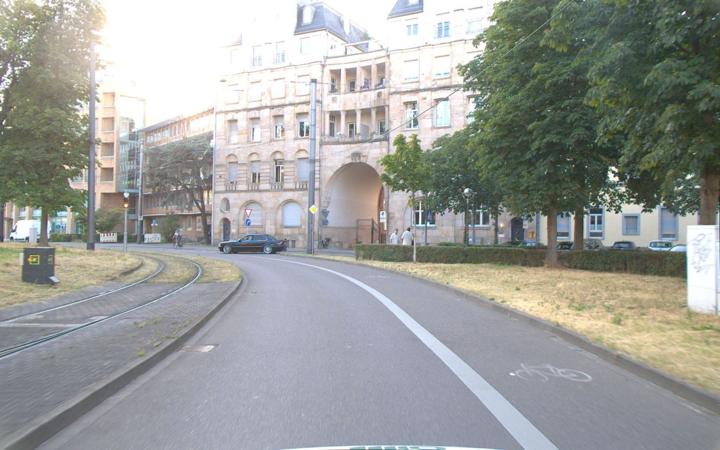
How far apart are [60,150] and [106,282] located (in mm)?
18485

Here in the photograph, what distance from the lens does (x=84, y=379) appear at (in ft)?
23.2

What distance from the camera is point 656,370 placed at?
7058mm

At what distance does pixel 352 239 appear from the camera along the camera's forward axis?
6259 cm

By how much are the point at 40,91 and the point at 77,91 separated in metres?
1.82

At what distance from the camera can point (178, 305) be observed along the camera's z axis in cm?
1502

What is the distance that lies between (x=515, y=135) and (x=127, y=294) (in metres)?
14.9

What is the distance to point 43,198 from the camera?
3253cm

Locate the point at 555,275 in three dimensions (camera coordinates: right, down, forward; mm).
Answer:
(6948, 1902, 22210)

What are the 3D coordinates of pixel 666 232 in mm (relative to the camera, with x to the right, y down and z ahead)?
(21747, 745, 43863)

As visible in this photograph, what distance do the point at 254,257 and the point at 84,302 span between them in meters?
28.0

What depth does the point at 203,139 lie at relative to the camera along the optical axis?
7713 centimetres

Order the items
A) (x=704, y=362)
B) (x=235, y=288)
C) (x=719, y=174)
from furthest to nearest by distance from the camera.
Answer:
(x=235, y=288) → (x=719, y=174) → (x=704, y=362)

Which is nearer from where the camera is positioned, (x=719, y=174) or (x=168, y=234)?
(x=719, y=174)

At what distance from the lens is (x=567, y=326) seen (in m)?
10.4

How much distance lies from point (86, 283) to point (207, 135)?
59.7m

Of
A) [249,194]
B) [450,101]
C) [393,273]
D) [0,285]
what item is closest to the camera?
[0,285]

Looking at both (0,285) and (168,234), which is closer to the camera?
(0,285)

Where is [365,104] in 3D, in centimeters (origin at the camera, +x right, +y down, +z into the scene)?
(-7, -1048, 5670)

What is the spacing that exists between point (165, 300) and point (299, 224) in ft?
143

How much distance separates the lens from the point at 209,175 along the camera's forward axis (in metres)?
65.0

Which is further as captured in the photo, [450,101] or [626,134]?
[450,101]

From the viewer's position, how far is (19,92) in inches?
1586
